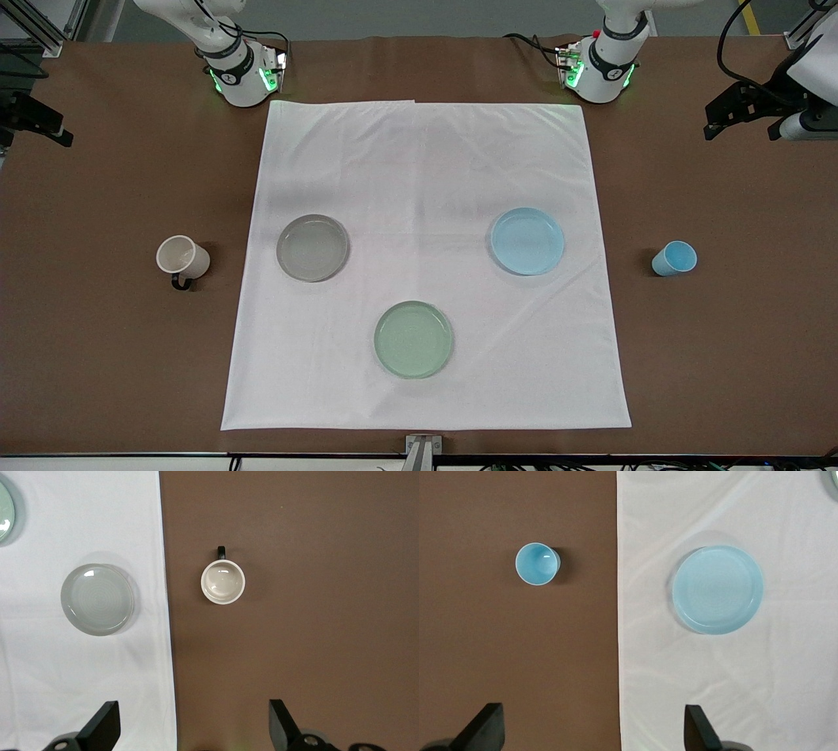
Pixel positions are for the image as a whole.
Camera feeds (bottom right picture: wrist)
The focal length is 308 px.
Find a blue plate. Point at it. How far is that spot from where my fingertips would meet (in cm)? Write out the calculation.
Where the fingertips would meet: at (593, 722), depth: about 16.4 cm
Blue plate: at (717, 589), depth: about 63.1 cm
Ahead = object depth - fingertip depth = 63.1 - 16.4 = 46.7 cm
Right of the fingertips: about 22.6 cm
Down from the fingertips: about -9.6 cm
Total distance = sqrt(ahead^2 + right^2 + down^2) = sqrt(46.7^2 + 22.6^2 + (-9.6)^2) = 52.8 cm
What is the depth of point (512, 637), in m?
0.66
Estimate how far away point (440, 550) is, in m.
0.63
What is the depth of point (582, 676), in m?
0.68
